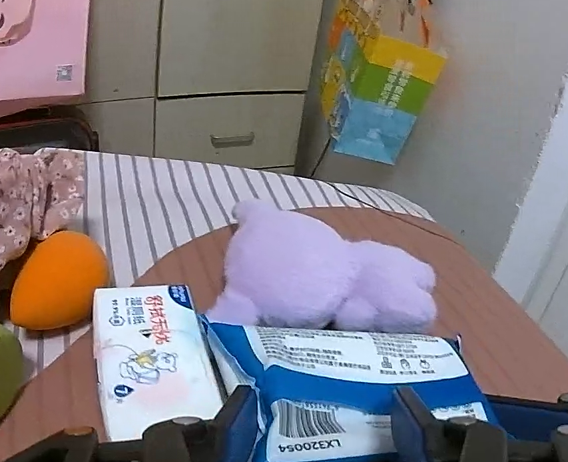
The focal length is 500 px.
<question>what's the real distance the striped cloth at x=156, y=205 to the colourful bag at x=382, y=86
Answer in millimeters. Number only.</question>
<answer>455</answer>
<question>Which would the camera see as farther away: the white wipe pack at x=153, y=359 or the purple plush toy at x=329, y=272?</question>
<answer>purple plush toy</answer>
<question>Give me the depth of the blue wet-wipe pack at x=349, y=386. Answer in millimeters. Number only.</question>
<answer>169</answer>
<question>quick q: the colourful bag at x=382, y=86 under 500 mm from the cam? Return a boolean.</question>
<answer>false</answer>
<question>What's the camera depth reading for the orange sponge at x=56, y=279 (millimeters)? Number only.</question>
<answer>193</answer>
